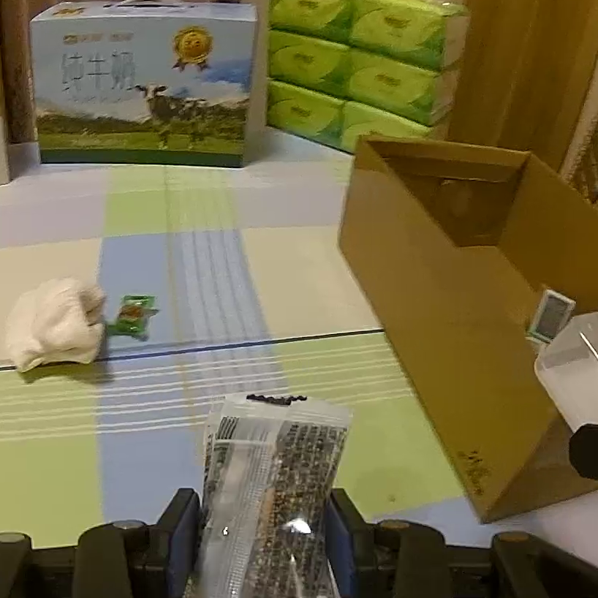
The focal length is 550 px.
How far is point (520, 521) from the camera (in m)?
0.354
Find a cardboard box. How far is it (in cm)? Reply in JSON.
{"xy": [433, 254], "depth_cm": 38.0}
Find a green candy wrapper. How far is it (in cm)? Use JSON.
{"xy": [133, 313], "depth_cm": 45.5}
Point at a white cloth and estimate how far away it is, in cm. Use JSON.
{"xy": [56, 331], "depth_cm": 38.4}
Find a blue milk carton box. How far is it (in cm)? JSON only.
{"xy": [144, 86], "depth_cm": 59.7}
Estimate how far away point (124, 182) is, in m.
0.635
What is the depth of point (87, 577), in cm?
8.1
